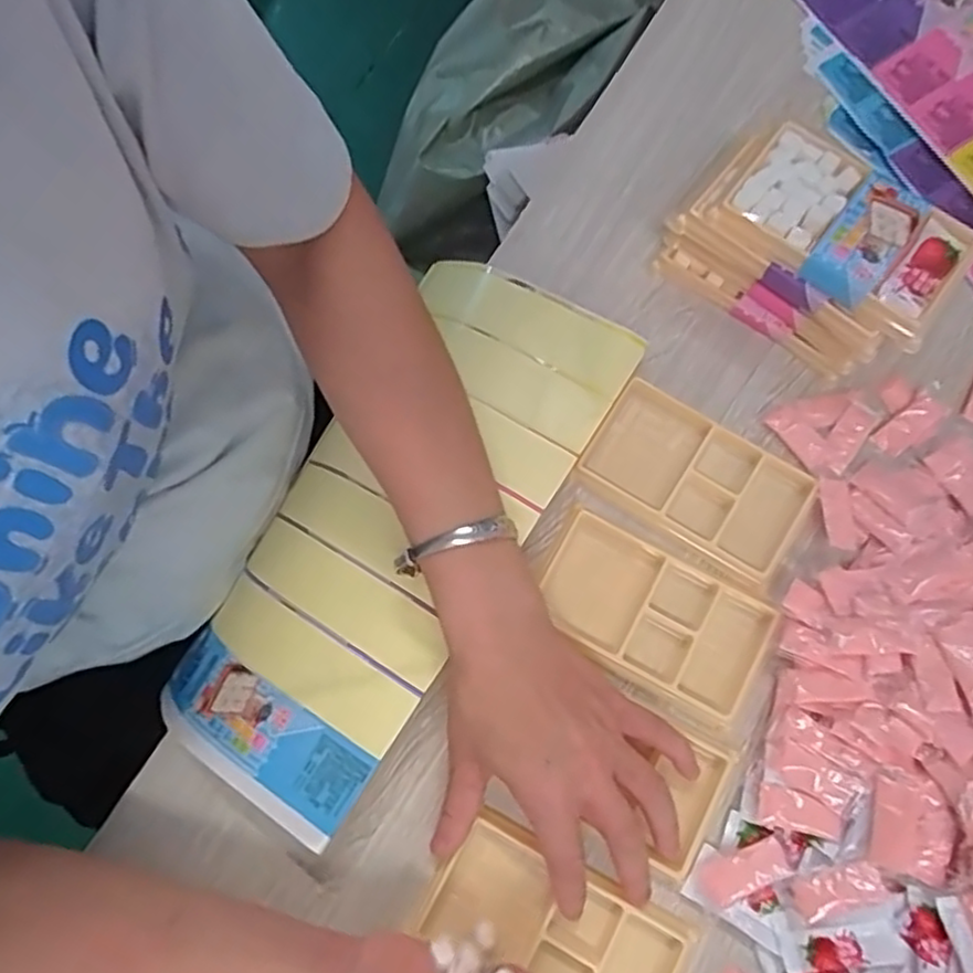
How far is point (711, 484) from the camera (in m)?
0.422
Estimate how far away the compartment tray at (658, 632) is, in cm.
40.9
